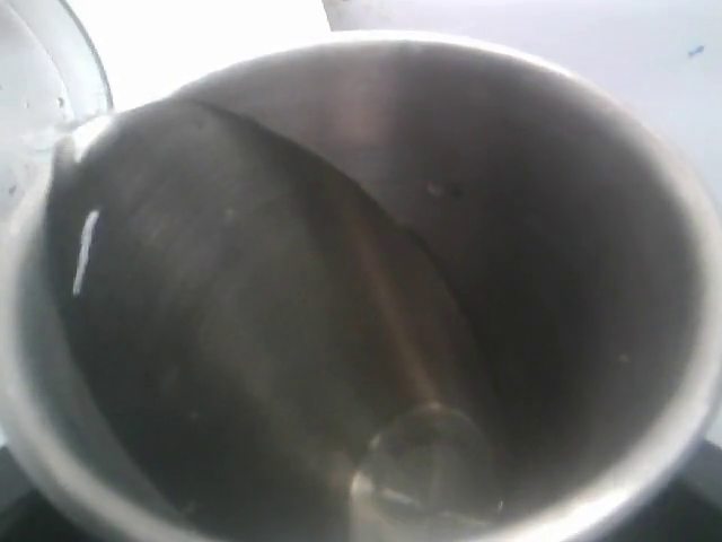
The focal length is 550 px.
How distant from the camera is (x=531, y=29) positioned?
18.34 inches

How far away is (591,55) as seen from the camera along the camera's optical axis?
448 mm

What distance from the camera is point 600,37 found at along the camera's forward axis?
442 millimetres

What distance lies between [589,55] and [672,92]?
68 mm

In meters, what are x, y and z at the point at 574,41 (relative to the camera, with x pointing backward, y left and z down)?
(-0.452, -0.173, -0.167)

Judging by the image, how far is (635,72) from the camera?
0.436 metres

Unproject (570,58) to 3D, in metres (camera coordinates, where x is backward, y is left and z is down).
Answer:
(-0.456, -0.171, -0.155)

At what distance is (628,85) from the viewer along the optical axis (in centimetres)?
44.1

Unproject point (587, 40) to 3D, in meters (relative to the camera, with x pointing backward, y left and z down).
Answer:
(-0.447, -0.181, -0.166)

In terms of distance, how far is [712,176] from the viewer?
430mm

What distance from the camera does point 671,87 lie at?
1.398 ft

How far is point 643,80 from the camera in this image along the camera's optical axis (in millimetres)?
435

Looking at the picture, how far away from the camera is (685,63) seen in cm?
41.8

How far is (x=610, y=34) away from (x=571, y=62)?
0.034 meters

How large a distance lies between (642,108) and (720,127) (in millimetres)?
55
